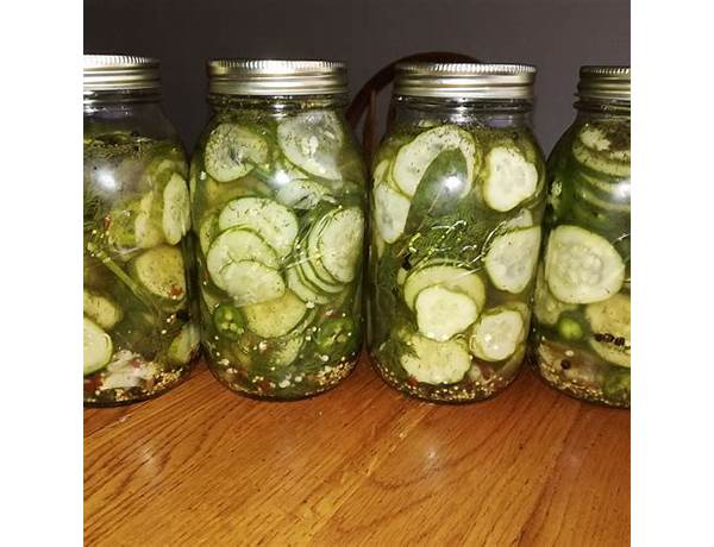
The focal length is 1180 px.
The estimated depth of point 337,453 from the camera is 0.76 m.
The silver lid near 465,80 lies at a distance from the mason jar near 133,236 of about 0.24 m.
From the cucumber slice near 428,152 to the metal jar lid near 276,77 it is 0.11 m.
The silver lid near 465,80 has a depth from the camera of 0.75 m.
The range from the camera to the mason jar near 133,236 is 0.78 m.
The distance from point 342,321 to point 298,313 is 0.04 m.
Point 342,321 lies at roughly 0.82 m from the camera.
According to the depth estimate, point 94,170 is 0.76 m from the camera.
